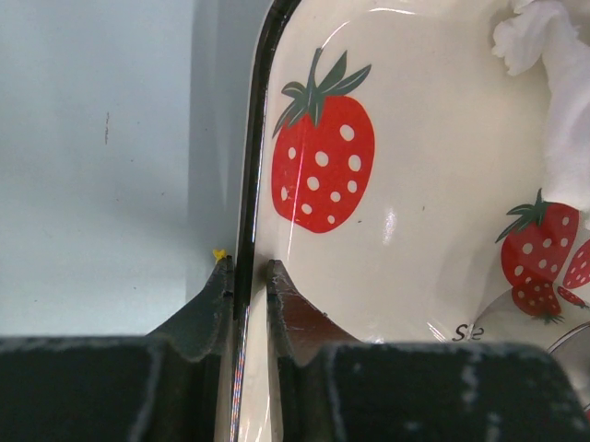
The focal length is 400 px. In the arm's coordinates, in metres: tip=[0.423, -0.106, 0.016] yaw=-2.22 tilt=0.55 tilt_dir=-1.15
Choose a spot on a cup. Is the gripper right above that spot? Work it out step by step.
Cup: pixel (538, 315)
Where the gripper would land: (251, 267)
Offset right in the picture ~ 0.137 m
Offset up in the picture ~ -0.038 m
Picture right, in the arm's axes = (cos(yaw), sin(yaw)) = (cos(-2.22), sin(-2.22)) = (-0.605, -0.797)
Picture up, in the arm's axes = (-sin(yaw), cos(yaw)) = (0.797, -0.605)
Move = offset right * picture right + offset up * picture up = 0.137 * (-0.605, -0.797) + (-0.038) * (0.797, -0.605) = (-0.113, -0.086) m
Goal = tip + move = (0.423, -0.106) + (-0.113, -0.086) = (0.310, -0.192) m
Length of the move = sqrt((-0.113)**2 + (-0.086)**2) = 0.142 m
Lined up (within 0.02 m)? 0.142 >= 0.02, so no
